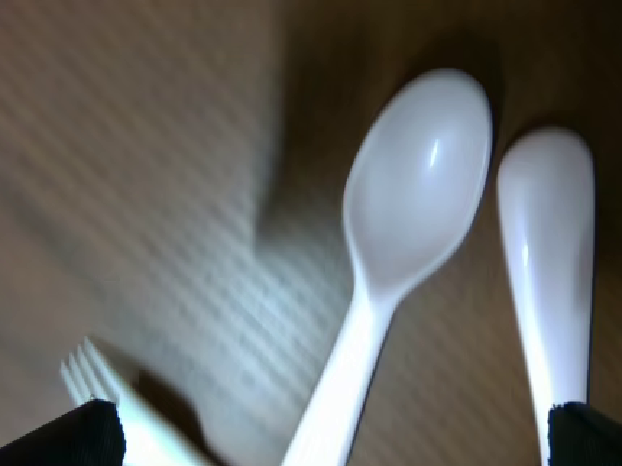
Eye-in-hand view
Q: From the jaws, how far left or right is the white fork at 161,455, in centimeters? Use a full sentence.
A: Seen from the wrist camera, the white fork at 161,455 is offset from the fingertips by 5.9 centimetres to the left.
Q: For this frame, decide whether the end effector is aligned with the white spoon at 415,183 to within 3 centimetres. (Y/N)
A: N
Q: 3 centimetres forward along the gripper axis — would that still leave it short of the white spoon at 415,183? (Y/N)
A: Y
